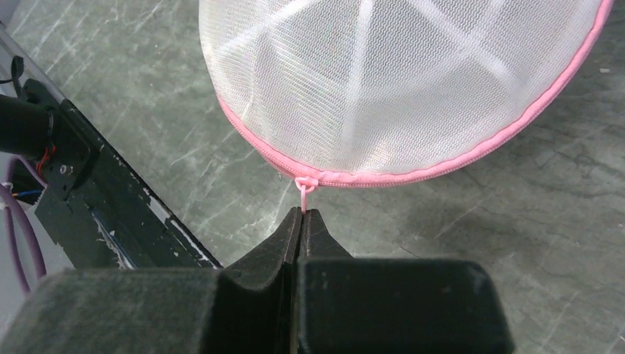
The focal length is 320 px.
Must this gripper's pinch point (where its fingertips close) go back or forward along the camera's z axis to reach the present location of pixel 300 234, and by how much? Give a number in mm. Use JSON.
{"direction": "back", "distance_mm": 40}

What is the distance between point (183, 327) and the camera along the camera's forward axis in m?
0.03

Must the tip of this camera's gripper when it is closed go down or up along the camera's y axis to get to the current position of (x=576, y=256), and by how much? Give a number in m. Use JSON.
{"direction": "down", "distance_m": 0.025}

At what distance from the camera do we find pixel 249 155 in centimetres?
26.8

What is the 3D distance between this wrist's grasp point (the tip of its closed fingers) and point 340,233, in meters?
0.08

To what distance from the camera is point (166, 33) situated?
0.34 meters

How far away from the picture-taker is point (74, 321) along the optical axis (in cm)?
3.0

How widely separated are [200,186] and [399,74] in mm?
221

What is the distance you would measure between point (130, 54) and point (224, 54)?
304 mm

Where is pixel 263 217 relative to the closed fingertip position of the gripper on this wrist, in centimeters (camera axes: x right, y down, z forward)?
(-3.8, 1.5, 10.3)

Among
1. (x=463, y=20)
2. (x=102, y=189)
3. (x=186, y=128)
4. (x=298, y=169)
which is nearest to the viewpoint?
(x=463, y=20)

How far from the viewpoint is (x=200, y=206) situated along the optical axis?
0.28 meters

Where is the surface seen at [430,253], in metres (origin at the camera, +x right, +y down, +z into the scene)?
(0.070, 0.048, 0.199)

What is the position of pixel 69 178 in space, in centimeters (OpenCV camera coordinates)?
(-27.6, 0.3, 35.1)

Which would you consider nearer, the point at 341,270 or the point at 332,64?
the point at 341,270

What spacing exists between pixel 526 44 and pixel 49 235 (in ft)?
1.53

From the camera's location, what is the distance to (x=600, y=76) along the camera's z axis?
17.8 centimetres

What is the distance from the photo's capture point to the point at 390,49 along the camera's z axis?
0.11 meters

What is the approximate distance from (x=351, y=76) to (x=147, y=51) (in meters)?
0.32

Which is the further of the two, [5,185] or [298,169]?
[5,185]

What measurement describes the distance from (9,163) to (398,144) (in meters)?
0.52

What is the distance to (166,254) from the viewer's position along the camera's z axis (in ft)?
0.94

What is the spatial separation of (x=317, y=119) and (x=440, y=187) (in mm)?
113

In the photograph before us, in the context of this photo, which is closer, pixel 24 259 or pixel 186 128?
pixel 186 128

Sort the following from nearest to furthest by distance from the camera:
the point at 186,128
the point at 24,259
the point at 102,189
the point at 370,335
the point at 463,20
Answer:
the point at 370,335, the point at 463,20, the point at 186,128, the point at 102,189, the point at 24,259

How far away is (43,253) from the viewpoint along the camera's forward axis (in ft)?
1.18

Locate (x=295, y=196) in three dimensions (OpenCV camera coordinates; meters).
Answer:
(-0.018, 0.016, 0.244)
